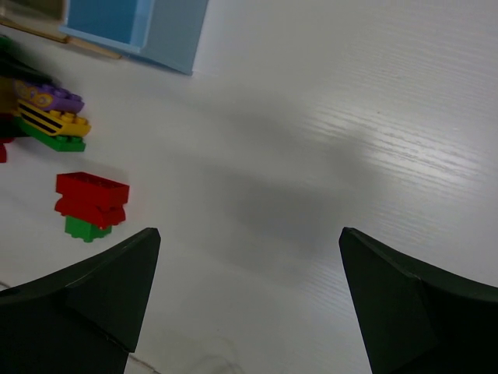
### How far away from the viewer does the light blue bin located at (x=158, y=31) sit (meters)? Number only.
0.220

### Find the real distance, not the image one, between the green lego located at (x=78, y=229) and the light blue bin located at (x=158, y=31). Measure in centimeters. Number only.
20.5

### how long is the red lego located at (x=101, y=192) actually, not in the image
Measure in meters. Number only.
0.070

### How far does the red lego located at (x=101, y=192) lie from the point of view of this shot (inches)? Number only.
11.4

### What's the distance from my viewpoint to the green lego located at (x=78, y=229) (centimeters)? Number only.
30.4

